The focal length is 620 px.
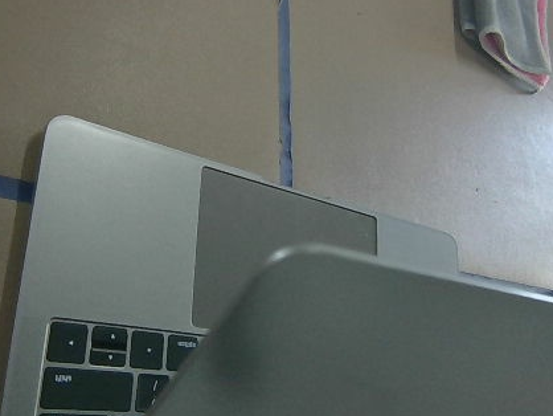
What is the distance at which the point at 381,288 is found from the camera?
169mm

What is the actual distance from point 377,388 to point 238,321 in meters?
0.057

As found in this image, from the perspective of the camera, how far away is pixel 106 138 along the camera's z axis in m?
0.295

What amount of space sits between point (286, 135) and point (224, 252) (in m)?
0.097

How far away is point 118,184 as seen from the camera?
29.3cm

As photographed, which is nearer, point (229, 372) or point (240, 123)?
point (229, 372)

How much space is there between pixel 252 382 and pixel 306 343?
20 mm

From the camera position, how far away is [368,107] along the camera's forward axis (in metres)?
0.444

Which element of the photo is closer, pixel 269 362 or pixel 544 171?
pixel 269 362

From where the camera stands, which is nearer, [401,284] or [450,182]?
[401,284]

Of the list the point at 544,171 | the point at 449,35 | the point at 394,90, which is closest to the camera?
the point at 394,90

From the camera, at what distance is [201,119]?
34.4cm

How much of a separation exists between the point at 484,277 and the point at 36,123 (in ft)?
1.161

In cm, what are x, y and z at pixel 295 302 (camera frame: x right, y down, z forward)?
(0.5, 2.5, 16.3)

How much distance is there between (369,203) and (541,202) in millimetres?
236

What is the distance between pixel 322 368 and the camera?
181mm

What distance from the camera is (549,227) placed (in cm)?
57.5

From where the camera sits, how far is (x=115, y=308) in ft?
0.914

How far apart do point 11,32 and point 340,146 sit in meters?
0.218

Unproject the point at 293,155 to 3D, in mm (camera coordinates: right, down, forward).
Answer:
(10, -33, 384)

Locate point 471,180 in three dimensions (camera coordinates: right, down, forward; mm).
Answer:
(158, -22, 509)

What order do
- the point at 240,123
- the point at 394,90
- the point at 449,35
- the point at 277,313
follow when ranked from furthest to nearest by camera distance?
the point at 449,35
the point at 394,90
the point at 240,123
the point at 277,313

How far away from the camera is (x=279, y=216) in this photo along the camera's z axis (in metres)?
0.356
